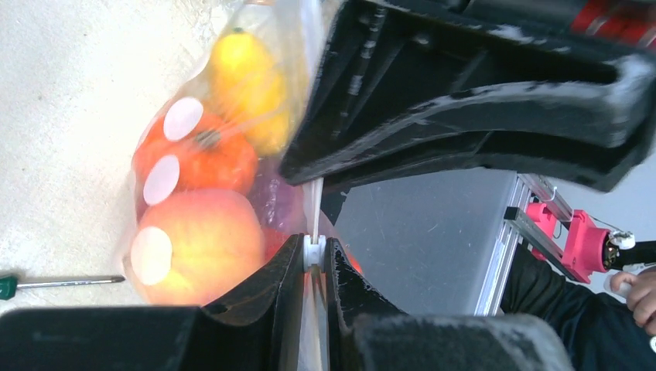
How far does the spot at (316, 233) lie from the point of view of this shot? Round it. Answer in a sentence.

From where the picture was taken, the spot at (316, 233) is about 0.14 metres away.

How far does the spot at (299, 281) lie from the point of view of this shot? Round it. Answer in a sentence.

From where the picture was taken, the spot at (299, 281) is about 0.09 metres away.

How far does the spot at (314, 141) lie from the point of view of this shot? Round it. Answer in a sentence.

From where the picture was taken, the spot at (314, 141) is about 0.14 metres away.

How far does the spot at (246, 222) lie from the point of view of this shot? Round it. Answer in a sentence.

From where the picture was taken, the spot at (246, 222) is about 0.18 metres away.

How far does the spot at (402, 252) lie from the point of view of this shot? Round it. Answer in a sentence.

From where the picture was taken, the spot at (402, 252) is about 0.53 metres away.

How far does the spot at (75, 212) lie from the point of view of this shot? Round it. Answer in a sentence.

From where the picture was taken, the spot at (75, 212) is about 0.29 metres away.

